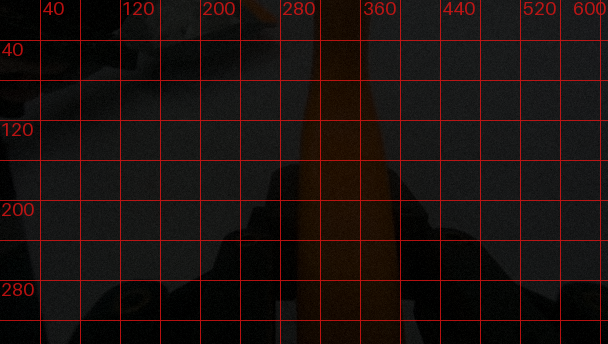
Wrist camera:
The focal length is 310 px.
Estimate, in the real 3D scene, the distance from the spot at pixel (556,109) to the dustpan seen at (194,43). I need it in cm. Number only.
32.4
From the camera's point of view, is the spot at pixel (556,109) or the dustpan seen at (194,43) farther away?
dustpan seen at (194,43)
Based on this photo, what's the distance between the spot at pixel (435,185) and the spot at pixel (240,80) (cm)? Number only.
22.8
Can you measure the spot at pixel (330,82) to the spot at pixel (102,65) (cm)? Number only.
34.0
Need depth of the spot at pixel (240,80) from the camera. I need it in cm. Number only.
33.4
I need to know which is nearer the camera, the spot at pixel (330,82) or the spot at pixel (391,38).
spot at pixel (330,82)
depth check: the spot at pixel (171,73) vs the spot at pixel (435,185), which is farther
spot at pixel (171,73)
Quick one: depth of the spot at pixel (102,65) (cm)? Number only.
33.4
